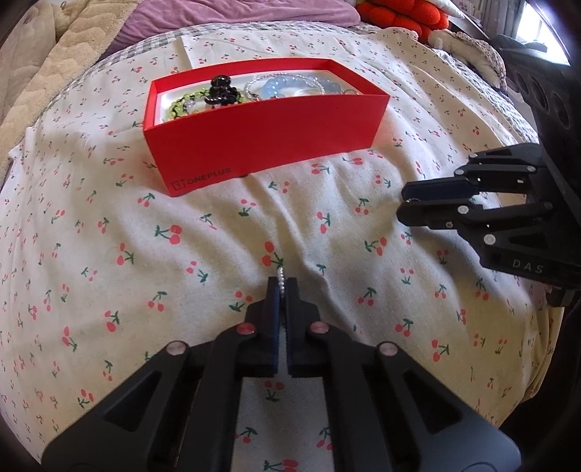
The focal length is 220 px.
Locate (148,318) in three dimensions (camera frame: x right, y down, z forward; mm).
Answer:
(-72, 49, 99)

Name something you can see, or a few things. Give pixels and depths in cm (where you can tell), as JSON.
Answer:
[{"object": "red box", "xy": [268, 145], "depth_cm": 14.1}, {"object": "small white pearl ring", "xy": [280, 276]}, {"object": "red plush", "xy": [399, 14]}, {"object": "green bead bracelet", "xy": [180, 105]}]

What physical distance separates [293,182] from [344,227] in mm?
46

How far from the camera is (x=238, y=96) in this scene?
5.66 inches

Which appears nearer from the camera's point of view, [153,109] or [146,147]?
[153,109]

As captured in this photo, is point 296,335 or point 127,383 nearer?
point 127,383

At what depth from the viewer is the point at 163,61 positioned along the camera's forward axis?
22.5cm

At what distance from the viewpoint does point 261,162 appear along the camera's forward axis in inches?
5.95

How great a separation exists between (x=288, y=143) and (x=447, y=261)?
0.476 feet

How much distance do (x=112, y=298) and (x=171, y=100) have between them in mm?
150

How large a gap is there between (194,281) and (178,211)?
4.8cm

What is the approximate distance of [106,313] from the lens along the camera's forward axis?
3.74 inches

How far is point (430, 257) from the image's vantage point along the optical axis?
0.433 feet

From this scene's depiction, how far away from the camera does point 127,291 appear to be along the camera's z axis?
0.10m

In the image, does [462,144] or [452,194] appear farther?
[462,144]

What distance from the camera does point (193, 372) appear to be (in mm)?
61

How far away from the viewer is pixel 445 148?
0.644 ft

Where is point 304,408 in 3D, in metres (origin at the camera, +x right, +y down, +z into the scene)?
(0.012, 0.089, 0.084)
